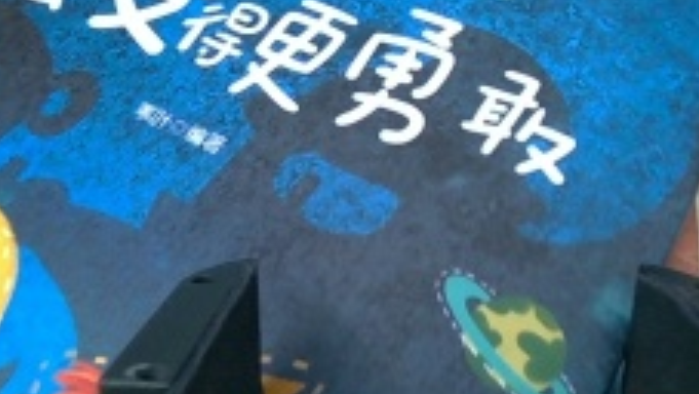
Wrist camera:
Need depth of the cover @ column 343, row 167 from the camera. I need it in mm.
Looks like 114 millimetres.
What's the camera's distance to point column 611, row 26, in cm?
Point column 611, row 26 sits about 13 centimetres away.
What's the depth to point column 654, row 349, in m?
Its depth is about 0.08 metres.
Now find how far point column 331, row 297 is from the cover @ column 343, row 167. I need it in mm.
approx 25 millimetres
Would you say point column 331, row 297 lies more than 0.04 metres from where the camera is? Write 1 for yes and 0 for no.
1
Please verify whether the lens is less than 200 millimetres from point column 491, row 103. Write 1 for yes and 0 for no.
1
